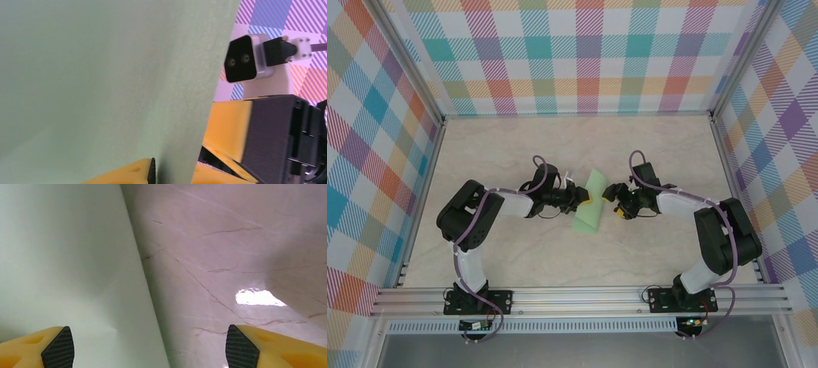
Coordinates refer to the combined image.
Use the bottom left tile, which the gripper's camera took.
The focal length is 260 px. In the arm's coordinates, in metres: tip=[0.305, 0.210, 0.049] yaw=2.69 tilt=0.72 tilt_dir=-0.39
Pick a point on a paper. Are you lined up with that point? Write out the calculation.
Paper: at (24, 202)
Where the gripper would land if it went straight down: (204, 286)
Gap right in the image ≈ -0.046 m
Gap up in the image ≈ 0.045 m
Image right, in the arm's axes = (cos(yaw), sin(yaw)) = (cos(2.69), sin(2.69)) = (-0.900, 0.436)
Image up, in the arm's axes = (-sin(yaw), cos(yaw)) = (-0.436, -0.900)
Move = gap right × image right + gap up × image up = -0.046 × (-0.900, 0.436) + 0.045 × (-0.436, -0.900) = (0.022, -0.061) m
New position = tip + move = (0.305, 0.210) + (0.022, -0.061) = (0.327, 0.149) m
Length of the move = √(0.022² + (-0.061)²) = 0.065 m
Lined up (within 0.02 m)? 0.065 ≥ 0.02, so no
